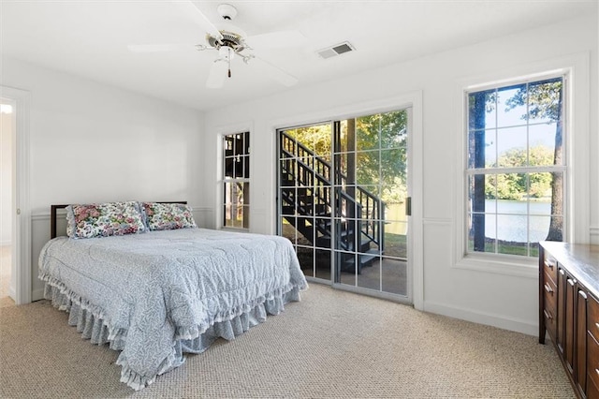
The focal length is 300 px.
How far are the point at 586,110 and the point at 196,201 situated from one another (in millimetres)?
4674

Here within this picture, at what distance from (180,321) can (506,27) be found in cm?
334

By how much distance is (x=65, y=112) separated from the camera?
3383 millimetres

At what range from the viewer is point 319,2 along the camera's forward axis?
2.12 m

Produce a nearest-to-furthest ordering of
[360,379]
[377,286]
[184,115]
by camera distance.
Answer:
[360,379] → [377,286] → [184,115]

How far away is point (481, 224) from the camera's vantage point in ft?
9.10

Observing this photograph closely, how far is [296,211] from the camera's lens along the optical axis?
407cm

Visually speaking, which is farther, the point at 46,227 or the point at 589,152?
the point at 46,227

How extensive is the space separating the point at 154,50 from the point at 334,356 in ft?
8.25

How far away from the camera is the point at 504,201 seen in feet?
8.70

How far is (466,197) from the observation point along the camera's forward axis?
9.14 ft

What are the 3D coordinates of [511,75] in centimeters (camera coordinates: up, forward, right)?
(106, 253, 181)

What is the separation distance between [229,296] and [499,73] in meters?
2.95

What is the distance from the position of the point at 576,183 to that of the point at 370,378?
84.6 inches

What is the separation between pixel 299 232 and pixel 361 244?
3.05 feet

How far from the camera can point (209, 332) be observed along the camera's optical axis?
2.26 m

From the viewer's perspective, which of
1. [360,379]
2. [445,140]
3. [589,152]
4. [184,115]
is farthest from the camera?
[184,115]

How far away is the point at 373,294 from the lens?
11.0ft

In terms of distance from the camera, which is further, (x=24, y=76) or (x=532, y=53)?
(x=24, y=76)

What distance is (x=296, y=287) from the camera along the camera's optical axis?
3.12 m

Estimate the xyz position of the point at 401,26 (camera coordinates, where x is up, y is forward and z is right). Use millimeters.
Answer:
(1414, 2428, 839)

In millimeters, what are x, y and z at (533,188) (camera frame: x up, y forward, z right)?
(92, 2541, 2001)

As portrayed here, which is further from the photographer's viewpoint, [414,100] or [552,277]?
[414,100]
